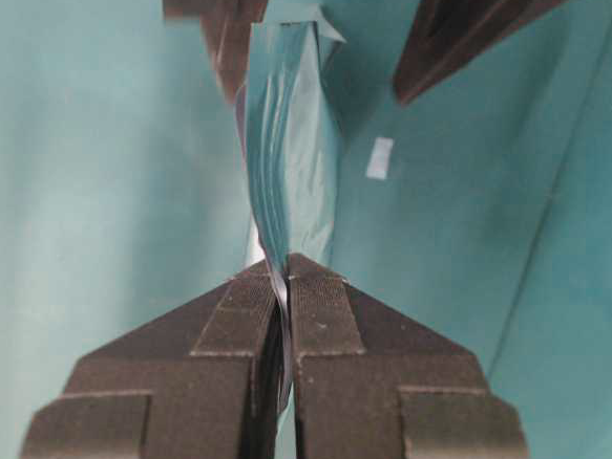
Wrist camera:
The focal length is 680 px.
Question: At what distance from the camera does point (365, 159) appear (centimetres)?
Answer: Maybe 30.2 centimetres.

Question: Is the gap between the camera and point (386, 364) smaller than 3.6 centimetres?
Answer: no

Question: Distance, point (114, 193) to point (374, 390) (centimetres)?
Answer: approx 22.8 centimetres

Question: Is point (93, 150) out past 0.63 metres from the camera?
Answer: no

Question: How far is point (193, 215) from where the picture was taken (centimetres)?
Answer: Approximately 29.8 centimetres.

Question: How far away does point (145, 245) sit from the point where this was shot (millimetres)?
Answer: Roughly 299 millimetres.

